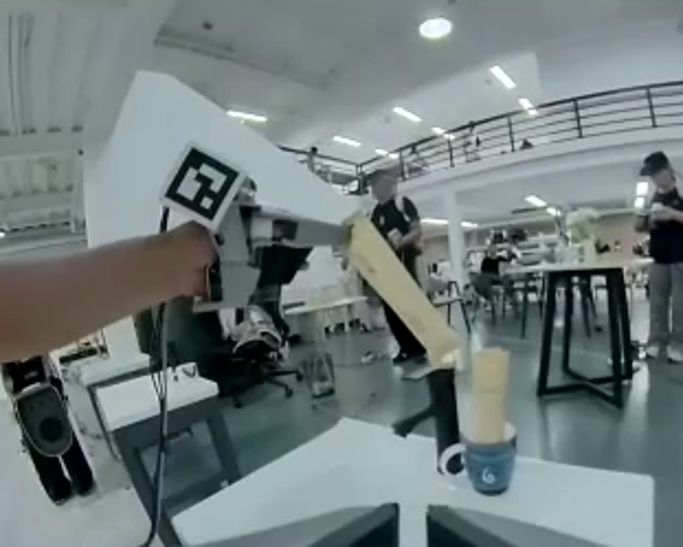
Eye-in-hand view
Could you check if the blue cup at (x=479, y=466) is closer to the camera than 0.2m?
No.
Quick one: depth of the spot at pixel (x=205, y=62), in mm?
6194mm.
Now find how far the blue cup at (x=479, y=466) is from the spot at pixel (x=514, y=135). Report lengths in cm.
685.2cm.
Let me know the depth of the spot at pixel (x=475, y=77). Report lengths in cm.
618.0cm.
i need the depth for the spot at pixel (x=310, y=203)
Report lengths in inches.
210.9in.
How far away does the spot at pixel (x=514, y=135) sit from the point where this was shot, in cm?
572.4cm.
